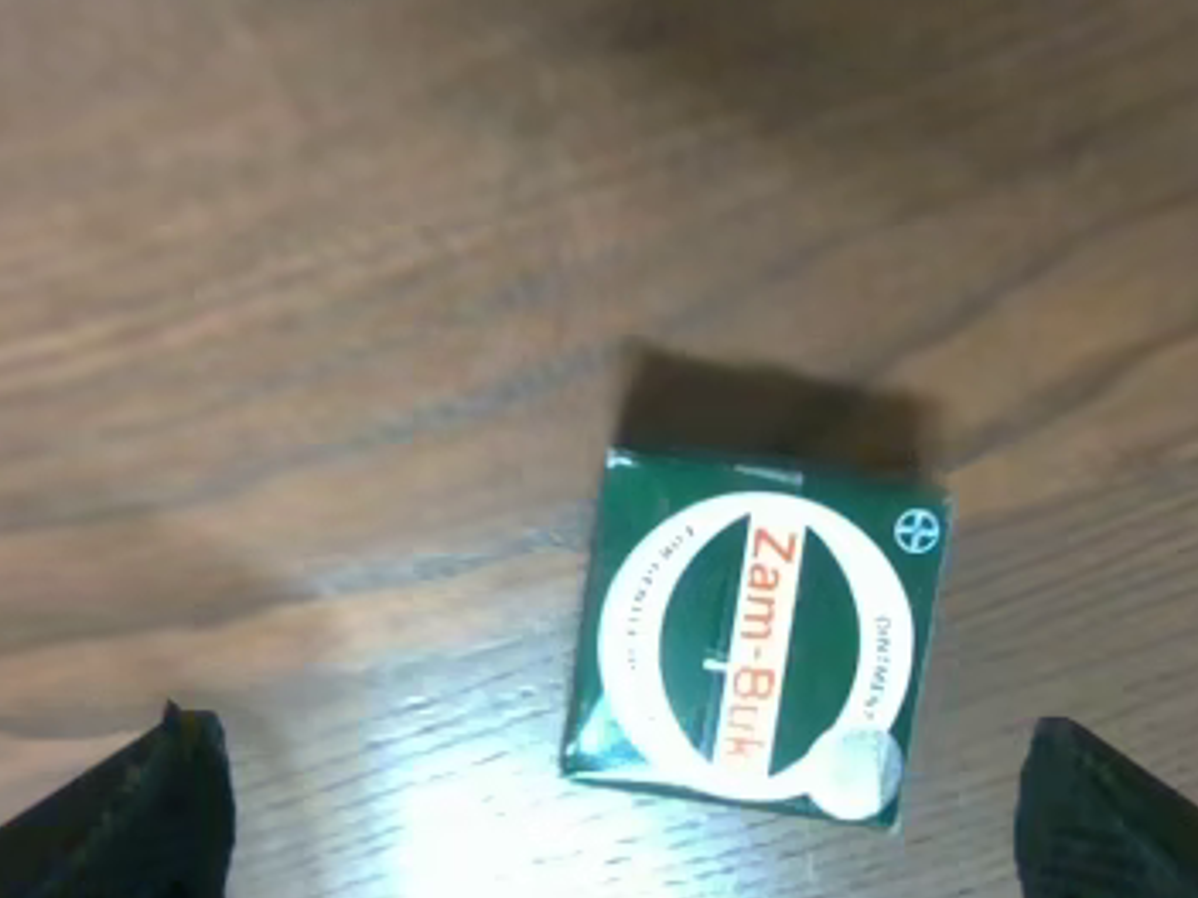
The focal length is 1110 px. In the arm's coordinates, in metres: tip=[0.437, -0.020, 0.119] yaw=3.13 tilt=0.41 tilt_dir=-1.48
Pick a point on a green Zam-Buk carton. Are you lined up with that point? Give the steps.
Green Zam-Buk carton: pixel (759, 640)
Where the gripper would land: (648, 581)
Offset right in the picture: about 0.020 m
Offset up in the picture: about -0.011 m
Picture right, in the arm's axes = (cos(yaw), sin(yaw)) = (cos(3.13), sin(3.13)) = (-1.000, 0.012)
Picture up, in the arm's axes = (-sin(yaw), cos(yaw)) = (-0.012, -1.000)
Move = offset right * picture right + offset up * picture up = 0.020 * (-1.000, 0.012) + (-0.011) * (-0.012, -1.000) = (-0.020, 0.011) m
Target = tip + move = (0.437, -0.020) + (-0.020, 0.011) = (0.417, -0.009) m
Distance to move = sqrt((-0.020)^2 + 0.011^2) = 0.023 m
Lined up (within 0.02 m)? 0.023 >= 0.02, so no
